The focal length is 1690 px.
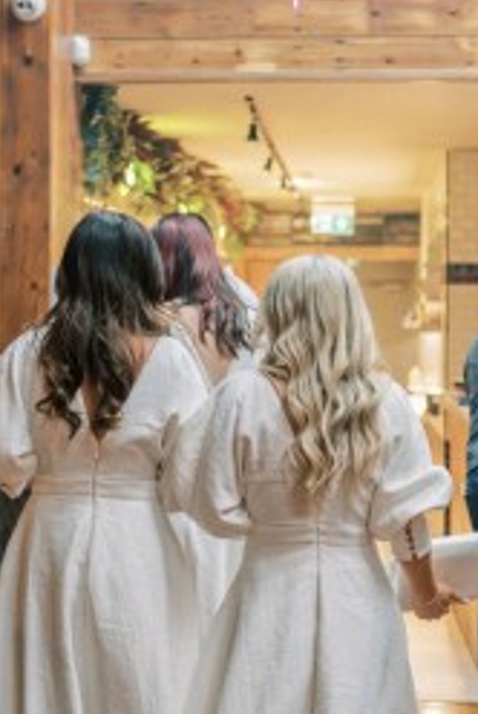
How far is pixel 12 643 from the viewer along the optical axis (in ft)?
11.4

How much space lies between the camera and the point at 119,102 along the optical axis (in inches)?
393

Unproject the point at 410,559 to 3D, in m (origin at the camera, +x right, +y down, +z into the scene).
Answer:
(0.35, 0.41, 3.44)

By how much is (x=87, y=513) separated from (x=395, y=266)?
56.9 ft

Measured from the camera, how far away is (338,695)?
326 cm

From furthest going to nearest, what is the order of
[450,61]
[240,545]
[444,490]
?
[450,61] → [240,545] → [444,490]

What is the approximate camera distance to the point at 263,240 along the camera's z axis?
19.0 metres

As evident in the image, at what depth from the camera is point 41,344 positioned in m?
3.48

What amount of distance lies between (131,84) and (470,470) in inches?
148

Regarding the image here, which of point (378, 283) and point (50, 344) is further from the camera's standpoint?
point (378, 283)

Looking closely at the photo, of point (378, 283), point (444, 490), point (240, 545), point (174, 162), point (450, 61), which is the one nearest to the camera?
point (444, 490)

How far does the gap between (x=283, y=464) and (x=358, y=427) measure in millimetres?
165

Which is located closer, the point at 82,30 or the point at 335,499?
the point at 335,499

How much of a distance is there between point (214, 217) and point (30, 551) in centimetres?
1131

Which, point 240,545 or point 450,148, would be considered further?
point 450,148

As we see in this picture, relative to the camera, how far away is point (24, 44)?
7970 millimetres

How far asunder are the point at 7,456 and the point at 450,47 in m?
5.56

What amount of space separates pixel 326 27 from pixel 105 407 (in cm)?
549

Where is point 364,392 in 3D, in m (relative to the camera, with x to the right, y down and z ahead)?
(0.24, 0.07, 3.25)

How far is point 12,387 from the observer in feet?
11.5

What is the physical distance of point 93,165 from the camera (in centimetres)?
904

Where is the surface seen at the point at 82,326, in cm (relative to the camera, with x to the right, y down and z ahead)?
(-32, -6, 342)

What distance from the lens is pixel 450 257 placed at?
1235 centimetres
